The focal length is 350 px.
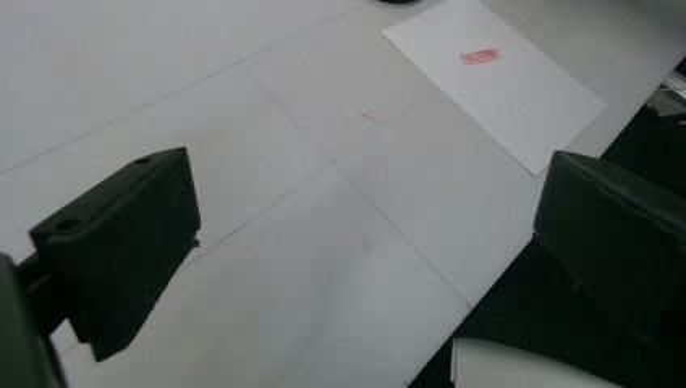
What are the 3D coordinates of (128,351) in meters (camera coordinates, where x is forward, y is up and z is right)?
(0.145, -0.065, -0.089)

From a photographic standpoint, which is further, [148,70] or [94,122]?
[148,70]

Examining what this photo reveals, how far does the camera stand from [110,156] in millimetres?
181

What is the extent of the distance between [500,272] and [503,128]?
0.101 meters

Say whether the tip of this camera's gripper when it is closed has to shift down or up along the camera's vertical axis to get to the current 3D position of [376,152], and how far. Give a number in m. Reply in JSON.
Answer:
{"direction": "up", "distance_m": 0.020}

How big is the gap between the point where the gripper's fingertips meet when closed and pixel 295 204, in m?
0.085

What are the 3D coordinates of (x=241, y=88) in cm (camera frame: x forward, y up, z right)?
(21.4, 6.5, -6.2)

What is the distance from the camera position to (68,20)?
0.214m

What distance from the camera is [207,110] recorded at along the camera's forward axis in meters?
0.203

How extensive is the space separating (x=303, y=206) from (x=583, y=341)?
0.575ft

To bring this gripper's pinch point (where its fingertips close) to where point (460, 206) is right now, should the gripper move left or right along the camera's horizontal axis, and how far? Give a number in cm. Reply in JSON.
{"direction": "right", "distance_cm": 6.3}

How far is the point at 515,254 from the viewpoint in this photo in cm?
19.6

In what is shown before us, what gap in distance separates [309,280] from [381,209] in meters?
0.055

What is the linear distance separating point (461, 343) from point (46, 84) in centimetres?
26.1

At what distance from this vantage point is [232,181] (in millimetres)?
186

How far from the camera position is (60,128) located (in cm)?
18.3

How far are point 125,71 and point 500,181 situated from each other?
0.771 feet

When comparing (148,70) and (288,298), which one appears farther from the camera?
(148,70)

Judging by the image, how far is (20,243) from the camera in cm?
15.5

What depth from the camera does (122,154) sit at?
18.2 cm

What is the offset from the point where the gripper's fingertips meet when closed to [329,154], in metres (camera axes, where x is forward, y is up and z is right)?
(0.096, 0.018, -0.013)

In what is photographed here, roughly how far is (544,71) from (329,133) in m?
0.183

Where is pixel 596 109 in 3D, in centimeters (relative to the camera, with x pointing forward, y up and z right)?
(26.0, 6.4, 18.9)

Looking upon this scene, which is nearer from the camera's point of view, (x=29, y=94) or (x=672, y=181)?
(x=29, y=94)

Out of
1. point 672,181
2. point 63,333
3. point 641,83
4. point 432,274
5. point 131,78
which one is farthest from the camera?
point 641,83

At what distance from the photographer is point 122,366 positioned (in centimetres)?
14.2

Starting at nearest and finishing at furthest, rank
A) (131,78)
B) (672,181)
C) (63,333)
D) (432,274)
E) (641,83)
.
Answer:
(63,333), (432,274), (131,78), (672,181), (641,83)
